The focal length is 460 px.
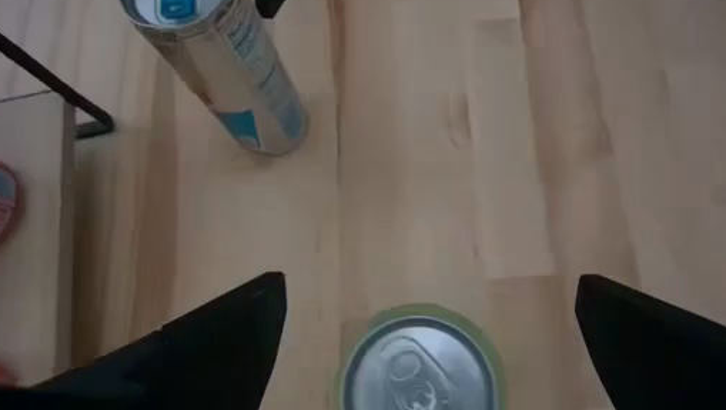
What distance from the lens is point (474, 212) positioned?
0.970 ft

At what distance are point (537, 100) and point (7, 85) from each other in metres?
0.399

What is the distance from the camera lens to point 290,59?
35.0cm

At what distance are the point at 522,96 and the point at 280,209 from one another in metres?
0.184

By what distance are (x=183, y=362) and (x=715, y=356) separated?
0.077m

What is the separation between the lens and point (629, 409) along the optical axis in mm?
83

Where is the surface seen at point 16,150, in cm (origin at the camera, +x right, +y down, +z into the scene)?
(-21.5, -3.4, 30.1)

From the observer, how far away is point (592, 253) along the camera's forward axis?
0.277 meters

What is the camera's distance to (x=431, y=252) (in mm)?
292

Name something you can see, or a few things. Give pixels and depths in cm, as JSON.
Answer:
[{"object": "table", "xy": [619, 126], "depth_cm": 29.9}]

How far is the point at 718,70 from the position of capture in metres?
0.301

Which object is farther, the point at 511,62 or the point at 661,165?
the point at 511,62

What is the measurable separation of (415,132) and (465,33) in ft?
0.284

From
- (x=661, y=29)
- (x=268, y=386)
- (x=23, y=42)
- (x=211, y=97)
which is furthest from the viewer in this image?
(x=23, y=42)

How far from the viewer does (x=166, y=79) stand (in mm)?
359

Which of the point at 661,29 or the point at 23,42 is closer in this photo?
the point at 661,29

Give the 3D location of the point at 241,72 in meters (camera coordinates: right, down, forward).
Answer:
(-0.060, -0.066, 0.238)

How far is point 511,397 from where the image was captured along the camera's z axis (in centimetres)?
25.8
